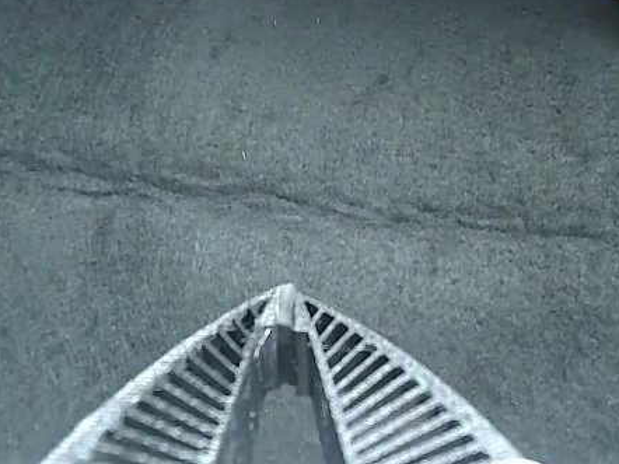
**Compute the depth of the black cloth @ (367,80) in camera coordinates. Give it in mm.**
245mm

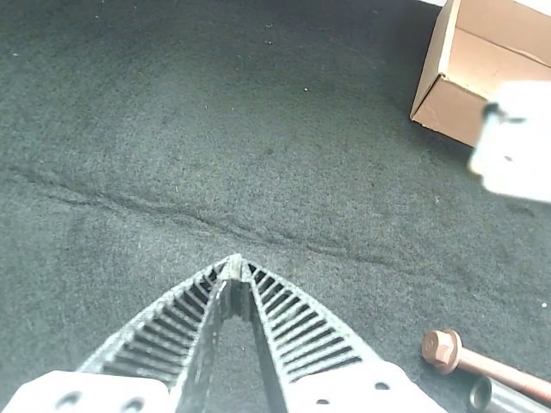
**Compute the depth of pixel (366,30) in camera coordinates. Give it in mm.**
393mm

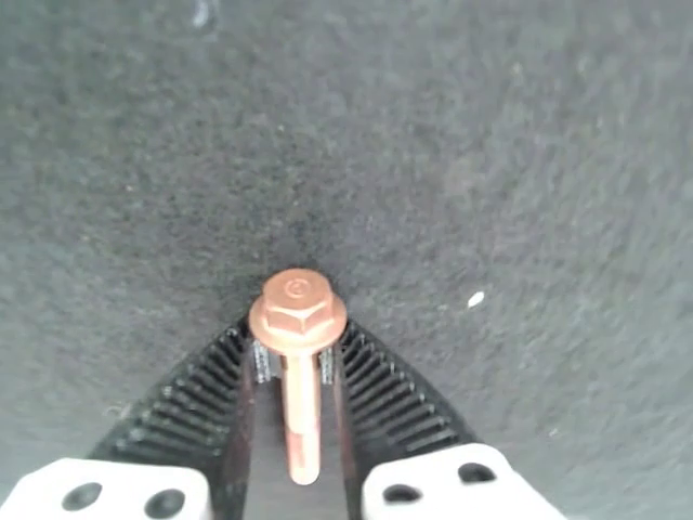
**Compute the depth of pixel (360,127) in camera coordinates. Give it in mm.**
101mm

